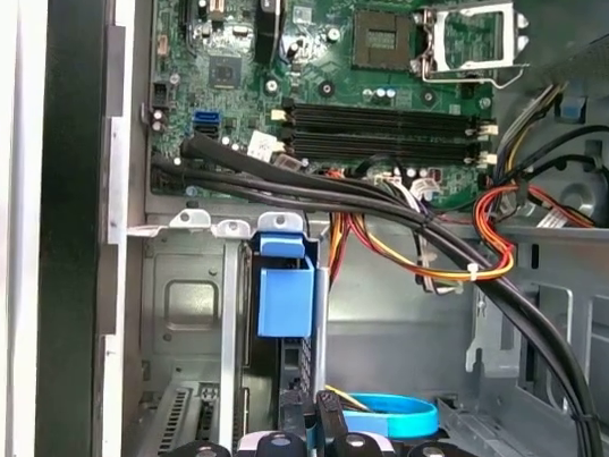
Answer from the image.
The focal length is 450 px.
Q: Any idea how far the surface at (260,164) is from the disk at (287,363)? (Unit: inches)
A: 4.3 in
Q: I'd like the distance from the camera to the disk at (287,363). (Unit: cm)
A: 17.9 cm
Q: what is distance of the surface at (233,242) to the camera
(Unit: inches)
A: 6.9 in
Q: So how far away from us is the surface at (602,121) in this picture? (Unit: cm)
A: 35.9 cm
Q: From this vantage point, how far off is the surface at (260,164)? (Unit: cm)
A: 24.0 cm
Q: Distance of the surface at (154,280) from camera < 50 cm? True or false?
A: true
